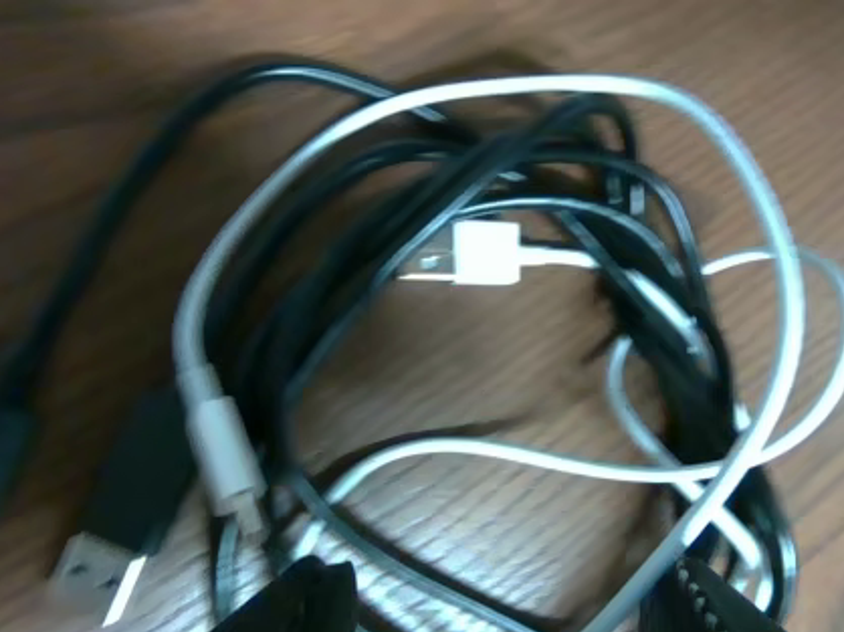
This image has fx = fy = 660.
Please estimate how far the black USB plug at x=148, y=471 lies ahead of the gripper tips along its pointing axis. In mm, please.
24 mm
Which way should you move, and how far in each direction, so you point directly at the black USB plug at x=148, y=471, in mm?
left 61 mm, up 5 mm
